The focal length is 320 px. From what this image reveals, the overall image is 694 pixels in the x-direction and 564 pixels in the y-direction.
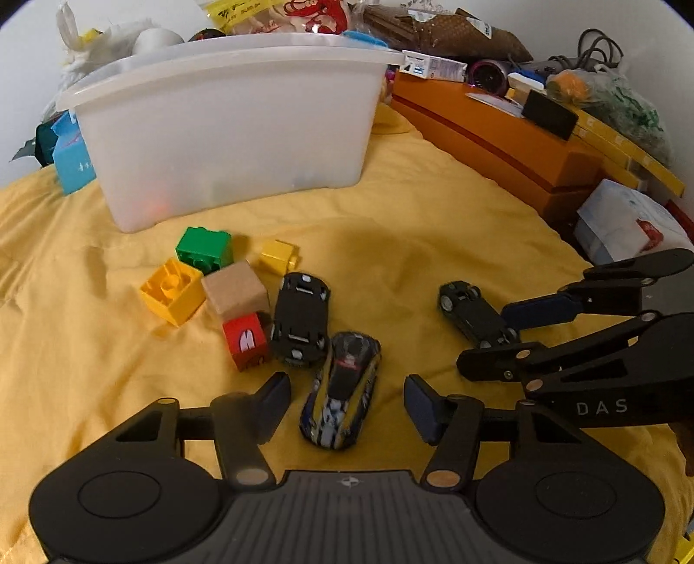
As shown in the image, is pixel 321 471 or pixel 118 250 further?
pixel 118 250

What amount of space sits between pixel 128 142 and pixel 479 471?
29.8cm

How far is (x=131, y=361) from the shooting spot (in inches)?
5.83

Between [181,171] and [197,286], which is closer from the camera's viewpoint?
[197,286]

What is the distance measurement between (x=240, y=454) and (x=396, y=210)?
9.54 inches

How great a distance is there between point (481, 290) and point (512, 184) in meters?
0.19

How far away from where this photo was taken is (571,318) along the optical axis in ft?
0.51

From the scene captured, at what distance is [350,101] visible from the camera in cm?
22.1

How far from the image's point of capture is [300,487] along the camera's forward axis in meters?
0.06

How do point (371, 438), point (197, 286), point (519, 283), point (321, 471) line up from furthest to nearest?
point (519, 283), point (197, 286), point (371, 438), point (321, 471)

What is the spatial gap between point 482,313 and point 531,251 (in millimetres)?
118

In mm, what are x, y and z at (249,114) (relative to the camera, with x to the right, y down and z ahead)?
(-71, -141, 198)

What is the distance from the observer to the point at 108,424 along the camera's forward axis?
0.12 metres

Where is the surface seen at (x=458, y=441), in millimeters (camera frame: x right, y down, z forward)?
(28, 34, 73)

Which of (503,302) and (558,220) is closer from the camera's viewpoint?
(503,302)

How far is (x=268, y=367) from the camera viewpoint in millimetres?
164

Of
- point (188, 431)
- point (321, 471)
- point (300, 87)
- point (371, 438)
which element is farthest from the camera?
point (300, 87)

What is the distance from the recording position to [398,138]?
0.37 m

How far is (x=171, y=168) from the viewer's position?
205 millimetres

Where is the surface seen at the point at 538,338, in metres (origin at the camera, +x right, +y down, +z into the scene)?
(0.129, 0.020, 0.190)

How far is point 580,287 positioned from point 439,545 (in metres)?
0.17

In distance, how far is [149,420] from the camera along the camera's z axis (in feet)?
0.26

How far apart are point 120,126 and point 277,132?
12.2cm
